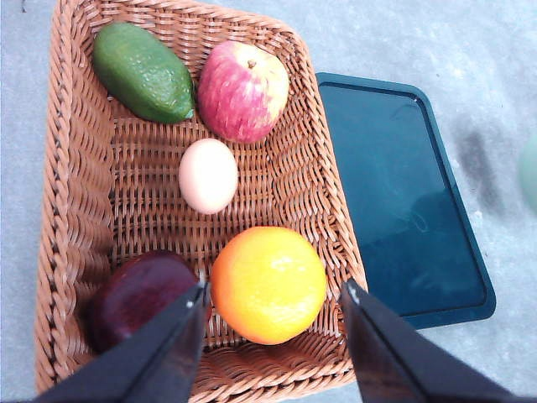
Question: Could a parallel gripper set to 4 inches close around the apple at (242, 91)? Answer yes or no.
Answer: yes

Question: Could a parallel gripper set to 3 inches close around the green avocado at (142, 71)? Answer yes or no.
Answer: yes

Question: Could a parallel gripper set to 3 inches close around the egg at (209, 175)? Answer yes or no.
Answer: yes

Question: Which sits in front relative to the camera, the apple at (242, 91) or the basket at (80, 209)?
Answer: the basket

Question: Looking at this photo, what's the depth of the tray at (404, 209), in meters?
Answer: 0.387 meters

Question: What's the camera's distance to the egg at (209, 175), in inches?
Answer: 10.6 inches

